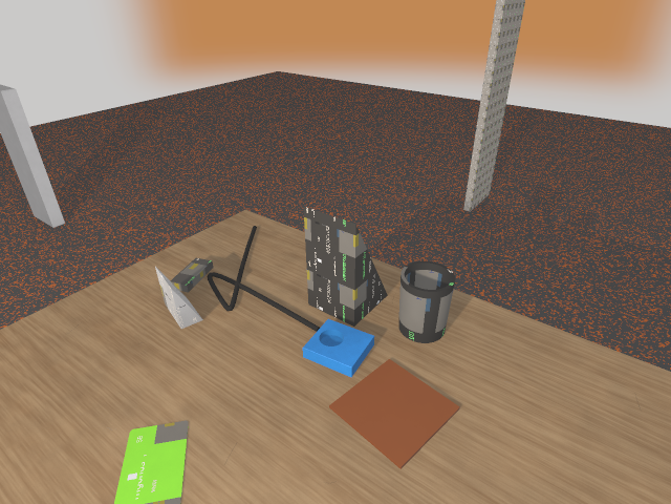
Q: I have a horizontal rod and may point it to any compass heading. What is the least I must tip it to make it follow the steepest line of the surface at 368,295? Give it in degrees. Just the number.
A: 90
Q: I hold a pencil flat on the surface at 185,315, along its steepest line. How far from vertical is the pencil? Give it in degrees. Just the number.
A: 1
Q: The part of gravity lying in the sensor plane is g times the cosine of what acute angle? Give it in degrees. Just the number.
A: 32
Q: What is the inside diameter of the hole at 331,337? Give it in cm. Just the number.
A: 2.8
